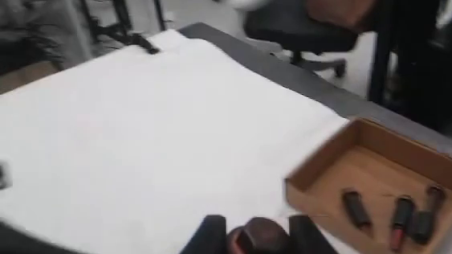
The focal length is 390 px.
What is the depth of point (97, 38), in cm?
249.8
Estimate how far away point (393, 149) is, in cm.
49.6
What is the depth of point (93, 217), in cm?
44.1
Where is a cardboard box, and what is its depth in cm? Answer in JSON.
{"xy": [368, 158], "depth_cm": 50.7}
